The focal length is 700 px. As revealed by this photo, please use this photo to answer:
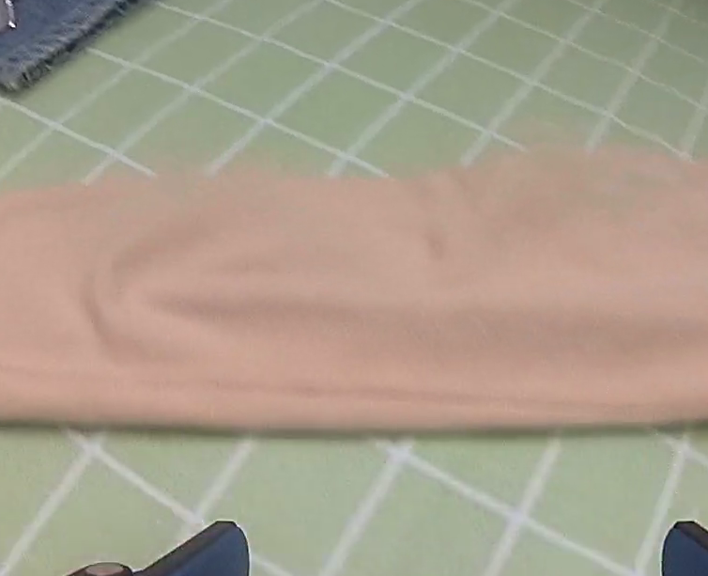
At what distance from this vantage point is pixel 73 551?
0.174 metres

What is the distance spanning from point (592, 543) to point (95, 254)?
0.612 feet

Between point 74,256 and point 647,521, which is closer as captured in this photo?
point 647,521

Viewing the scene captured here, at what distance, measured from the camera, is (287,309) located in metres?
0.225

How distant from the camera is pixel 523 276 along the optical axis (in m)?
0.238

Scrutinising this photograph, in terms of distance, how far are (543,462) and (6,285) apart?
18.8cm

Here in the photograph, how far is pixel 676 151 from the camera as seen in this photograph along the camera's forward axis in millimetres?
289

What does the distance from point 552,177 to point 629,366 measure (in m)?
0.088

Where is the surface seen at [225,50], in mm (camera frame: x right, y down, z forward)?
(-61, -109, 308)

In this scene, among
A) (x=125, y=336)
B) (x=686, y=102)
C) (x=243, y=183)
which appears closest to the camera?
(x=125, y=336)

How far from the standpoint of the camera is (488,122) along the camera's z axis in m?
0.287

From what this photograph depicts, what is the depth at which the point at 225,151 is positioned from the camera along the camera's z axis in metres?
0.267

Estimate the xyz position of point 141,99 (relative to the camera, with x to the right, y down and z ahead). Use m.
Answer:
(-0.092, -0.081, 0.285)

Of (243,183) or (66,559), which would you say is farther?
(243,183)

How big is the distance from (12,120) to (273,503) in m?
0.206

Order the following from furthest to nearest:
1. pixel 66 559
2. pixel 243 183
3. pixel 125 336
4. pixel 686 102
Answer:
pixel 686 102 > pixel 243 183 > pixel 125 336 > pixel 66 559

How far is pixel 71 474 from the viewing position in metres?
0.188

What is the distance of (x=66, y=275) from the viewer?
229 mm

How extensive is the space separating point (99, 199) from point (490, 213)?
5.71 inches

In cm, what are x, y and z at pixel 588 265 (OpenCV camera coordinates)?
(8.4, -0.9, 24.4)

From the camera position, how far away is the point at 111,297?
0.737 feet

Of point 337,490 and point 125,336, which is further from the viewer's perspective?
point 125,336

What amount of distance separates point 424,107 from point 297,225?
8.5cm
